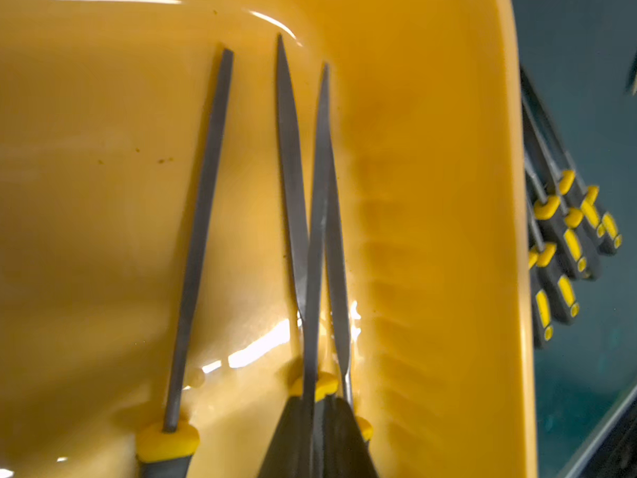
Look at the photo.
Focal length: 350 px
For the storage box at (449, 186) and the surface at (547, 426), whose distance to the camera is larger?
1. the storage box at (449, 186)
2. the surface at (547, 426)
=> 2
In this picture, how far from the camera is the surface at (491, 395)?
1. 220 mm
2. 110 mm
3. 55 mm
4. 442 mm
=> 2
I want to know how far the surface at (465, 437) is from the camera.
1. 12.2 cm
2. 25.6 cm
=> 1
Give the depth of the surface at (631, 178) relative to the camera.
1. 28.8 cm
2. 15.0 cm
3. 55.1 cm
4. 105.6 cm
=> 1
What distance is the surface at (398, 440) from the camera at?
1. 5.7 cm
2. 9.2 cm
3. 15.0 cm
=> 3
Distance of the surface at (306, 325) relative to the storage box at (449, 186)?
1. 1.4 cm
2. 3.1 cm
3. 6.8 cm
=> 3
